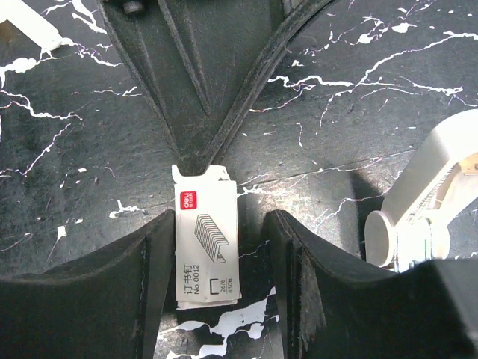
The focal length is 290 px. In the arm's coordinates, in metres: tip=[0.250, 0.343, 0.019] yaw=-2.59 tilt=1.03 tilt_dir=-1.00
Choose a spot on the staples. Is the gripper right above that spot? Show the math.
Staples: pixel (207, 243)
Going straight down, the gripper lands at: (223, 215)
Offset right in the image: about -0.007 m
Offset up in the image: about -0.013 m
Image right, in the arm's axes = (cos(yaw), sin(yaw)) = (cos(-2.59), sin(-2.59)) = (-0.852, -0.524)
Image up, in the arm's axes = (-sin(yaw), cos(yaw)) = (0.524, -0.852)
Move = offset right * image right + offset up * image up = -0.007 * (-0.852, -0.524) + (-0.013) * (0.524, -0.852) = (-0.001, 0.015) m
New position = tip + move = (0.250, 0.343) + (-0.001, 0.015) = (0.249, 0.358) m
Distance to move = sqrt((-0.001)^2 + 0.015^2) = 0.015 m
Lined up (within 0.02 m)? 0.015 < 0.02, so yes
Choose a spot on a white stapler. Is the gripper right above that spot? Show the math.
White stapler: pixel (422, 217)
Going straight down, the gripper lands at: (223, 215)
Offset right in the image: about 0.091 m
Offset up in the image: about -0.002 m
Image right, in the arm's axes = (cos(yaw), sin(yaw)) = (cos(-2.59), sin(-2.59)) = (-0.852, -0.524)
Image up, in the arm's axes = (-sin(yaw), cos(yaw)) = (0.524, -0.852)
Move = offset right * image right + offset up * image up = 0.091 * (-0.852, -0.524) + (-0.002) * (0.524, -0.852) = (-0.079, -0.046) m
New position = tip + move = (0.250, 0.343) + (-0.079, -0.046) = (0.171, 0.297) m
Distance to move = sqrt((-0.079)^2 + (-0.046)^2) = 0.091 m
Lined up (within 0.02 m)? 0.091 >= 0.02, so no
